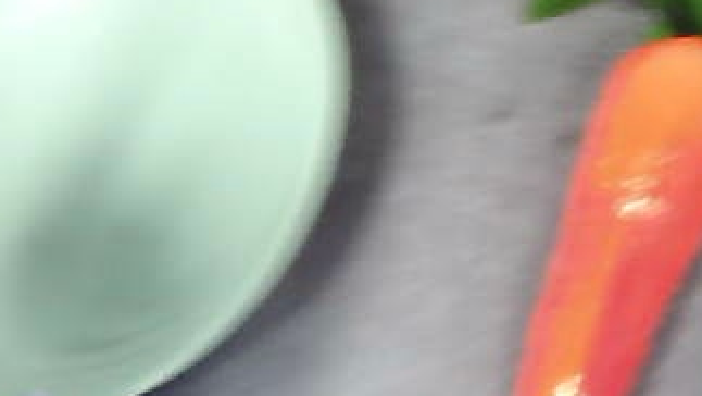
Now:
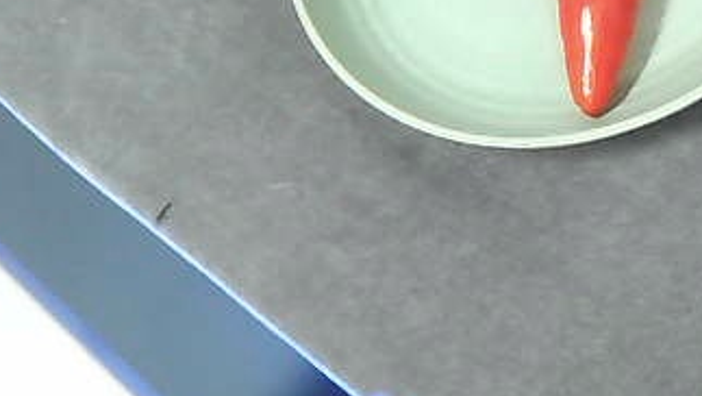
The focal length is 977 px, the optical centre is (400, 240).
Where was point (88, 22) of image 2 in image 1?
out of view
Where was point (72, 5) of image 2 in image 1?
out of view
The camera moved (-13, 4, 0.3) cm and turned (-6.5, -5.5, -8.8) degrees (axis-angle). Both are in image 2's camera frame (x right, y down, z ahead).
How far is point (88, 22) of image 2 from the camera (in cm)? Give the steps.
Same point in image 1: out of view, so can't triangulate
Estimated depth ≈ 42.2 cm
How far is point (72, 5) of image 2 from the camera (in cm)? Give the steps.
Same point in image 1: out of view, so can't triangulate
Estimated depth ≈ 42.7 cm
